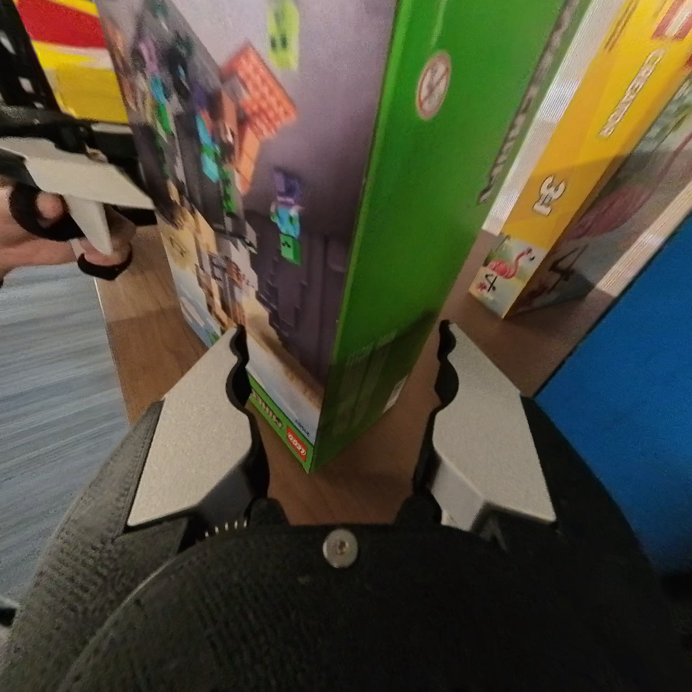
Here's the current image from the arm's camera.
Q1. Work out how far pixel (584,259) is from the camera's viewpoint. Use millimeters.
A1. 331 millimeters

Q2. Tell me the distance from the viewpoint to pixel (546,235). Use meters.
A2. 0.29 meters

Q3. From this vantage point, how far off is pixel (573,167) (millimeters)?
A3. 254 millimeters

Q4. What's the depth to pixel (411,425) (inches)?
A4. 9 inches

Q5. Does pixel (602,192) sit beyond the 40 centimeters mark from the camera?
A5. No

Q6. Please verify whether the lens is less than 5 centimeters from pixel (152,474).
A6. No

